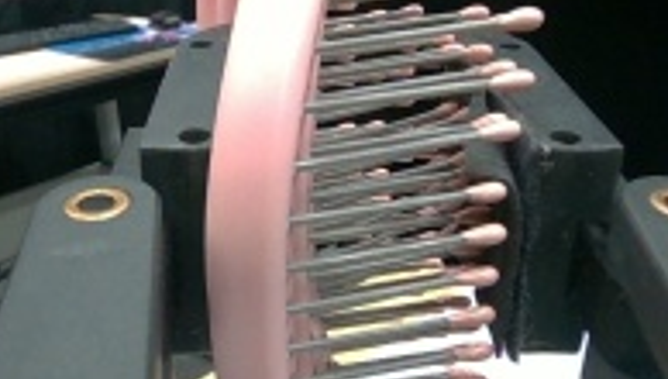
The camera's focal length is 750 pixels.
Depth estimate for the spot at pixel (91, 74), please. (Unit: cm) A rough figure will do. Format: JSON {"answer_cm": 119}
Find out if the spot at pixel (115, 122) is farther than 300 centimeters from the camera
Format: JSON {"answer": false}
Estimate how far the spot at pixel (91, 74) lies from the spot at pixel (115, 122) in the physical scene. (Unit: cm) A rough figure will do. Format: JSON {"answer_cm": 58}
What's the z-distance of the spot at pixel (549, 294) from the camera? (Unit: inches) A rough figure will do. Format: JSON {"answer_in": 4}
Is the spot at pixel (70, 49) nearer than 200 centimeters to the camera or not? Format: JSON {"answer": true}
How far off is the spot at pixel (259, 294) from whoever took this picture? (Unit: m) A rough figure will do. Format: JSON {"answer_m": 0.08}
